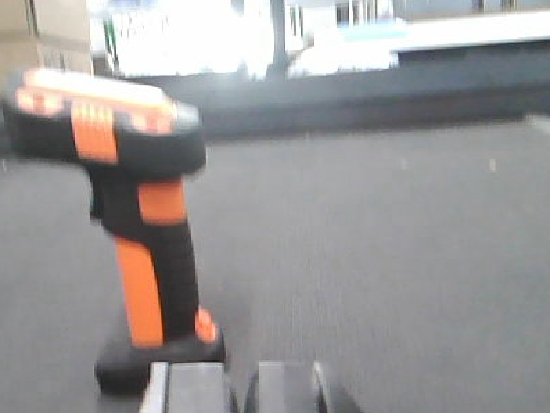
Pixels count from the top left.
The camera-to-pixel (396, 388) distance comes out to 39.0 cm.
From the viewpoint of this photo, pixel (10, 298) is 54.7 cm away.
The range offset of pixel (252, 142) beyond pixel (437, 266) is 41.7 cm.
